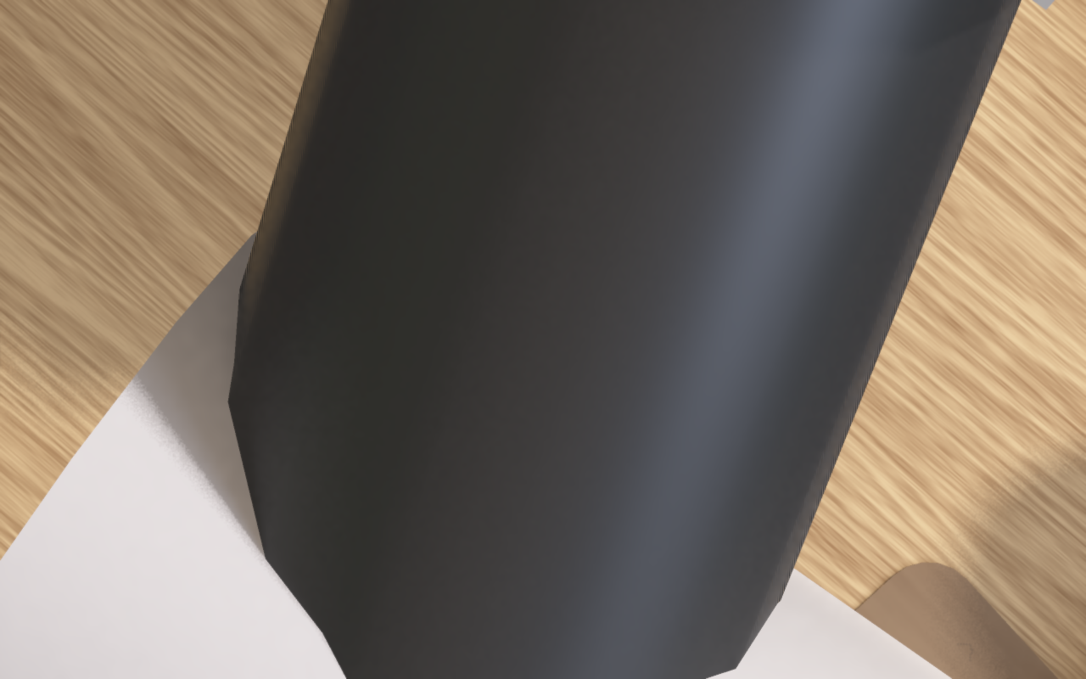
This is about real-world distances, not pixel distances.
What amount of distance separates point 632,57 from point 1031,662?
20.43 inches

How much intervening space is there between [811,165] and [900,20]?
0.067 feet

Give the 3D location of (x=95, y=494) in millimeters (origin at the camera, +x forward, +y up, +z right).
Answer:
(505, -20, -56)

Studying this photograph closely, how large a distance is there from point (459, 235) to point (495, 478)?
0.103 ft

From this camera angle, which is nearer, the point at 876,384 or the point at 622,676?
the point at 622,676

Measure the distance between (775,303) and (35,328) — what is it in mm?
502

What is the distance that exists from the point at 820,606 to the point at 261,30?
0.44 m

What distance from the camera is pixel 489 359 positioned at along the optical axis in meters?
0.48

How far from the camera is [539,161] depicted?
467mm

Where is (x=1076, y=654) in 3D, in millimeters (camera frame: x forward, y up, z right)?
(956, -75, 127)

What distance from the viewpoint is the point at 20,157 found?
0.96m

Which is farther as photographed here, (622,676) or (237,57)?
(237,57)

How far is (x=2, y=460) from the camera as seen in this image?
95.8 centimetres

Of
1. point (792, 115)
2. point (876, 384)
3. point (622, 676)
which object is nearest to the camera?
point (792, 115)

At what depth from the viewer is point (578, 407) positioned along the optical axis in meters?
0.48

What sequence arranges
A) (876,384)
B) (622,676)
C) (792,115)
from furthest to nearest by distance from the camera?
(876,384), (622,676), (792,115)

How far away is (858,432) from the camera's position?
95.7 centimetres

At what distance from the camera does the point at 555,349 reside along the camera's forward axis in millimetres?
478

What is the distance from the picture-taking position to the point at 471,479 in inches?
19.21

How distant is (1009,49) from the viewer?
0.96 meters

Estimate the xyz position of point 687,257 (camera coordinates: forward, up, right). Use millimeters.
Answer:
(471, 10, 17)

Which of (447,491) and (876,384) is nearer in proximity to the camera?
(447,491)

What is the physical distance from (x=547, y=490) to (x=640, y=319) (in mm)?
27
